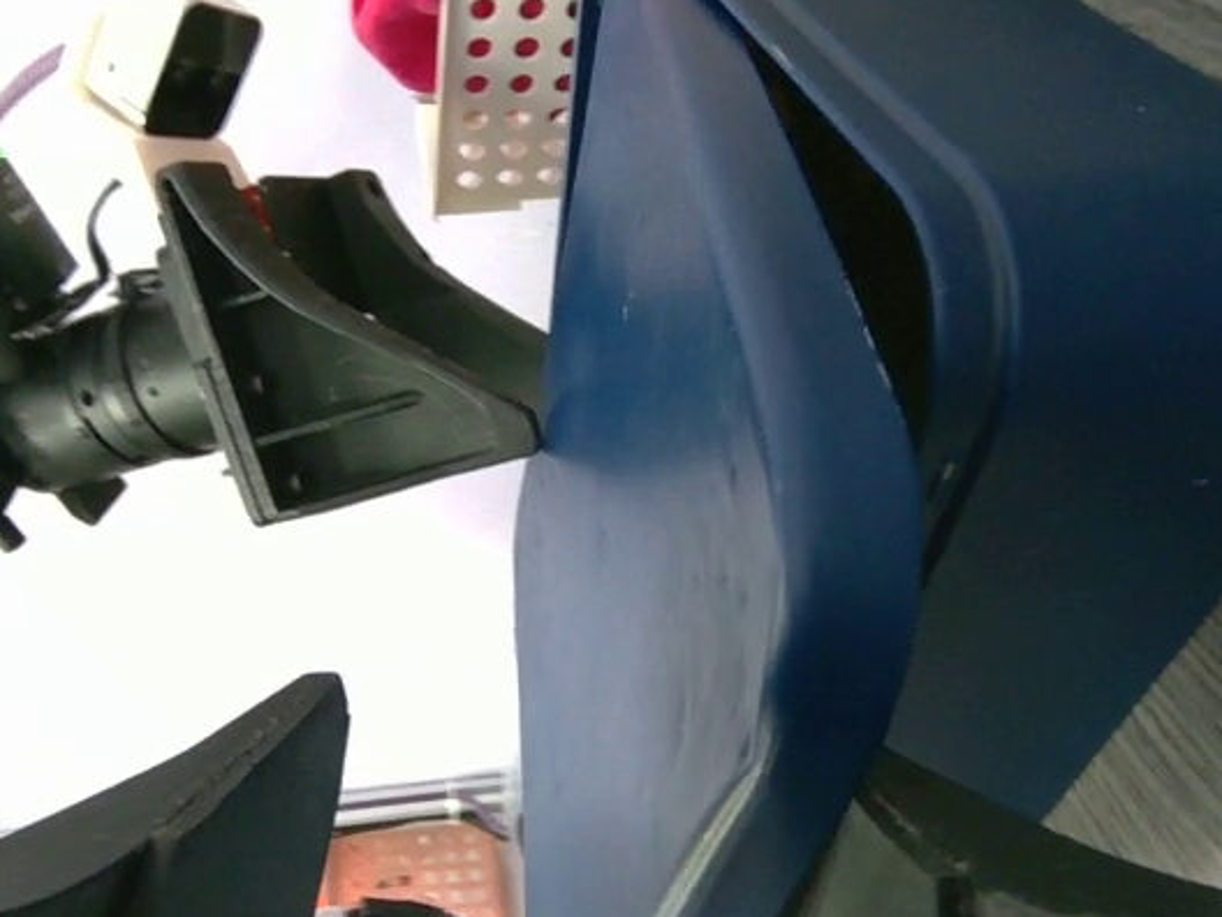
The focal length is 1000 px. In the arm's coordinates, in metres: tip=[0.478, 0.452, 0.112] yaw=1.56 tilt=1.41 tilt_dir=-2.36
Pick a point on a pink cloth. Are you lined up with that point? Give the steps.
Pink cloth: at (392, 45)
Going straight down, the gripper lands at: (631, 682)
Error right in the image ≈ -0.201 m
Error up in the image ≈ 0.169 m
Image right, in the arm's axes = (cos(yaw), sin(yaw)) = (cos(1.56), sin(1.56)) = (0.011, 1.000)
Image up, in the arm's axes = (-sin(yaw), cos(yaw)) = (-1.000, 0.011)
Move = error right × image right + error up × image up = -0.201 × (0.011, 1.000) + 0.169 × (-1.000, 0.011) = (-0.171, -0.199) m
New position = tip + move = (0.478, 0.452) + (-0.171, -0.199) = (0.307, 0.253) m
Distance to move = √((-0.171)² + (-0.199)²) = 0.262 m
Lined up (within 0.02 m)? 0.262 ≥ 0.02, so no
